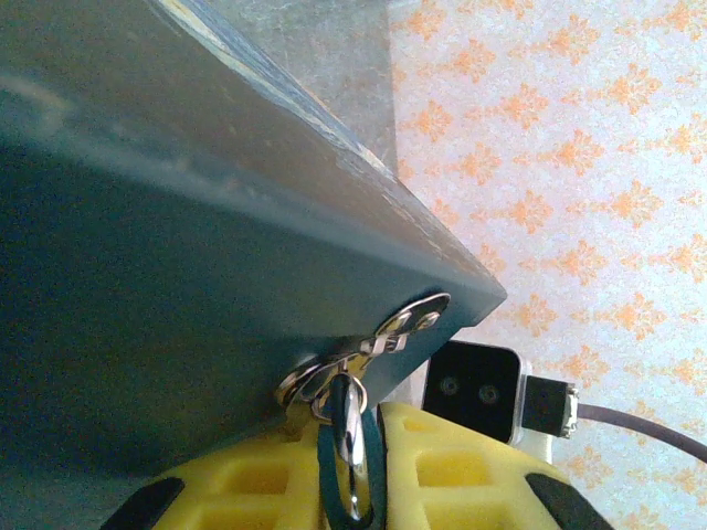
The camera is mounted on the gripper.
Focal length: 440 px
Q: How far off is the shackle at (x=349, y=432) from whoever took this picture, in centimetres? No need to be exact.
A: 7cm
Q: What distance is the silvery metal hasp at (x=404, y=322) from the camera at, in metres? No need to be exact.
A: 0.09m
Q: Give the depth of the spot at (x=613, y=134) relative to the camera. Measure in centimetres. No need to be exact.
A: 54cm
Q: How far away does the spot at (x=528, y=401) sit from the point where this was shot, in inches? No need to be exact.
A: 7in
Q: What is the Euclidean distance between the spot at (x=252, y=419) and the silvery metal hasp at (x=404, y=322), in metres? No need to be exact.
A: 0.03m
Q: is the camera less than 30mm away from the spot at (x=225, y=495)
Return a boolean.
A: false
